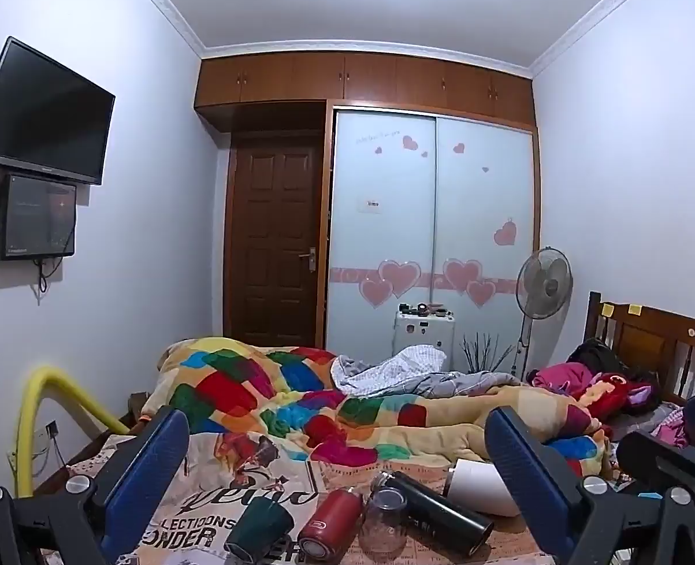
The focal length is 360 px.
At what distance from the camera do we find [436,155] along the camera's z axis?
7.617 ft

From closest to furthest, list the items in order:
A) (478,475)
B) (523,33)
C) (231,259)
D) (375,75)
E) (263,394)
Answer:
(478,475)
(263,394)
(523,33)
(375,75)
(231,259)

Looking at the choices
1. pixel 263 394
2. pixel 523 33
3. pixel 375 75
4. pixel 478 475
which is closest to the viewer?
pixel 478 475

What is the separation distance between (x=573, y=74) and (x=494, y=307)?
1.74m

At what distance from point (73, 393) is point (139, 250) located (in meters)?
0.94

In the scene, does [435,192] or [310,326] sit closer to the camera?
[435,192]

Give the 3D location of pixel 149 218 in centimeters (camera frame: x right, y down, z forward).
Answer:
(-117.7, -40.6, 187.8)

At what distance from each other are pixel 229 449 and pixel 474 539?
0.56m

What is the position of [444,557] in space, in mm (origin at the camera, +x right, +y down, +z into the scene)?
(143, 385, 379)

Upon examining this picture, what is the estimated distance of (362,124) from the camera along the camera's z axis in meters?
2.32

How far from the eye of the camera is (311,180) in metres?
2.95

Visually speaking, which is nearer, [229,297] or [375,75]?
[375,75]

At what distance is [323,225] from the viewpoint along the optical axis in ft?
7.69

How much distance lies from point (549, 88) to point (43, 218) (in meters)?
3.01

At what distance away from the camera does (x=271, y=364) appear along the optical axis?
3.877 feet

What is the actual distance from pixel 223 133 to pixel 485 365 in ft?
9.58

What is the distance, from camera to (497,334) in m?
2.37

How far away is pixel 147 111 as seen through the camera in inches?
65.26

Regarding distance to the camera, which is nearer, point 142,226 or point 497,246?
point 142,226

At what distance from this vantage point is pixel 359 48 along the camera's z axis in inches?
87.61

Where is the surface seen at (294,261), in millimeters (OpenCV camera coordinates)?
(-445, -177, 3003)

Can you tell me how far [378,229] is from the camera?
2.38 m

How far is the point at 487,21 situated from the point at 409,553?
2.59m
